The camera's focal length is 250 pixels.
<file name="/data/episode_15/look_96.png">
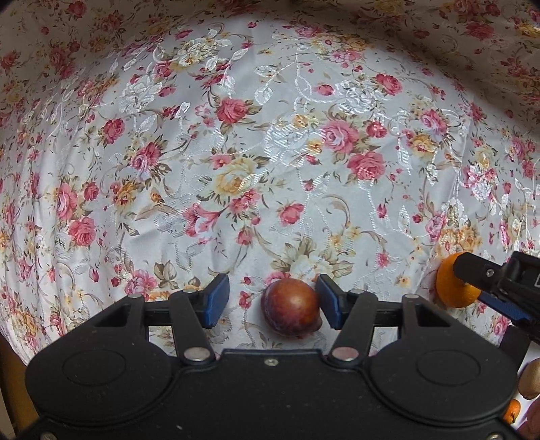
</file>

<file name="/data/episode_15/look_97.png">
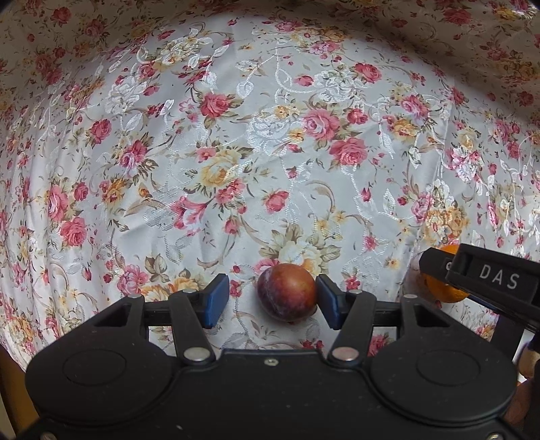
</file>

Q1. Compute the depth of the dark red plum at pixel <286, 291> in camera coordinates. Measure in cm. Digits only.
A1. 13.3

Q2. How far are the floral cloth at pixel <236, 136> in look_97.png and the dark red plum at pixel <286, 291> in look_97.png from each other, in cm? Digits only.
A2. 11.4

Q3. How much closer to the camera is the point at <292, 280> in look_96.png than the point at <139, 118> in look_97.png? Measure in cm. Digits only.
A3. 2.8

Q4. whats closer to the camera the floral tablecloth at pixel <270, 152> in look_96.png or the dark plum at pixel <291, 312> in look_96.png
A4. dark plum

